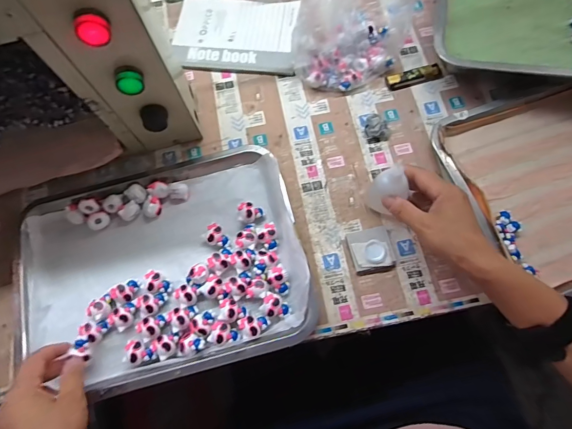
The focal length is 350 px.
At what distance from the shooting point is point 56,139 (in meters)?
0.496

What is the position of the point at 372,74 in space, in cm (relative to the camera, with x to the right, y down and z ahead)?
(12.6, -20.4, 51.4)

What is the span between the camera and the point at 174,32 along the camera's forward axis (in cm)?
56.0

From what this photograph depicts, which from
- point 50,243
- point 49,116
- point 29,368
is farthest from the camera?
point 49,116

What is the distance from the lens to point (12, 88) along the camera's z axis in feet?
1.707

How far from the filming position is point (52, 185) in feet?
1.599

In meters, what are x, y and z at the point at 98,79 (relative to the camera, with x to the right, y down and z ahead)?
(-0.194, -0.140, 0.364)

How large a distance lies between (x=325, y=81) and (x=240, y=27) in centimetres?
17.2

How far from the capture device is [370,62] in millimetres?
512

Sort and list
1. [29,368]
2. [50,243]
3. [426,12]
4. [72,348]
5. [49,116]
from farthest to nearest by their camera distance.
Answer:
[426,12] → [49,116] → [50,243] → [72,348] → [29,368]

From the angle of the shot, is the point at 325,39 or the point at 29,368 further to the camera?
the point at 325,39

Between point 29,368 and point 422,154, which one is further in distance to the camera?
point 422,154

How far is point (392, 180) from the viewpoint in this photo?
40.0cm

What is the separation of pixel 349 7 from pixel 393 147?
20.3 cm

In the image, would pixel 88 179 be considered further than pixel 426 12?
No

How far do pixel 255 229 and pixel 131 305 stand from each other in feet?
0.564

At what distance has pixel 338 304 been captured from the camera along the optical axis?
41.9cm

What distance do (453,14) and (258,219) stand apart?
1.409 feet

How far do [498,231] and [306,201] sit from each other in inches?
9.21

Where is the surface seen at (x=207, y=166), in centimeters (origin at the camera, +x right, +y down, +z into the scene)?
(-11.0, -6.7, 48.9)

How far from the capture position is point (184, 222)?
45.6cm

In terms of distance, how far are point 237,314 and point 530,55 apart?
0.532 metres

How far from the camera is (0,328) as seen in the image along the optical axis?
1.404 ft
